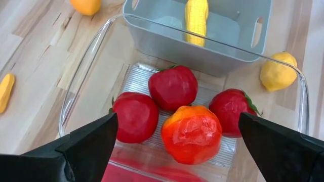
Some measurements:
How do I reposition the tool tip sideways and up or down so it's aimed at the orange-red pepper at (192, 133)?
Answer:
Shift 22 mm to the right and 50 mm down.
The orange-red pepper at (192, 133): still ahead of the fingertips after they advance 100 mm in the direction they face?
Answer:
No
